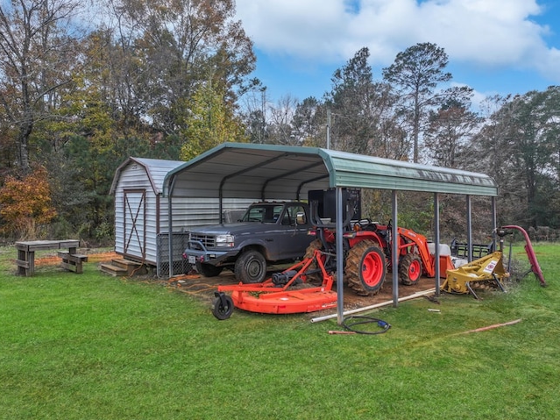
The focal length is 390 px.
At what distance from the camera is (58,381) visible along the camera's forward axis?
12.6 ft

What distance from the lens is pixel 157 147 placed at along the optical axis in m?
20.7

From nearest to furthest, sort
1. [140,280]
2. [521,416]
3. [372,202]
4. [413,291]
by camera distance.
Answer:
1. [521,416]
2. [413,291]
3. [140,280]
4. [372,202]

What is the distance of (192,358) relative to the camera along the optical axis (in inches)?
172

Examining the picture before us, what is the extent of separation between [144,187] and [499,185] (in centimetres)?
2306

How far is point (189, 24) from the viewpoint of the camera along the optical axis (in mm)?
28726

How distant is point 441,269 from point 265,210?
4.10 metres

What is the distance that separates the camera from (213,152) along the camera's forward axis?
7573 millimetres

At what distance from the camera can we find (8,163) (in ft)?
67.3

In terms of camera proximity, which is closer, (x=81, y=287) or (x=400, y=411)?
(x=400, y=411)

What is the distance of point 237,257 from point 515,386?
5.50 meters

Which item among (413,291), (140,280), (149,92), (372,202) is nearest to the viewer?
(413,291)

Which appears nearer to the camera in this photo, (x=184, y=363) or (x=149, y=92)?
(x=184, y=363)

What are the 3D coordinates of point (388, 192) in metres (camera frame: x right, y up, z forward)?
(4.70, 0.76, 17.10)

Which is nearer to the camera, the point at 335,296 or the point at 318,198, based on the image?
the point at 335,296

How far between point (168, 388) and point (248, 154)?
5.12m

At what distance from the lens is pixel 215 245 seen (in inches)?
312

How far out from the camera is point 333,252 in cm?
733

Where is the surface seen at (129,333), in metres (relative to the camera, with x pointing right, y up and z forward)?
(-2.01, -1.64, 5.25)

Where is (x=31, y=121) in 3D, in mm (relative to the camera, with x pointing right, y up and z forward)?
(-12776, 4544, 20251)

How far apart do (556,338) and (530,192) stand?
1449 inches

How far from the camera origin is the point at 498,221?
79.2 feet

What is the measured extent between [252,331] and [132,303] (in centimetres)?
270
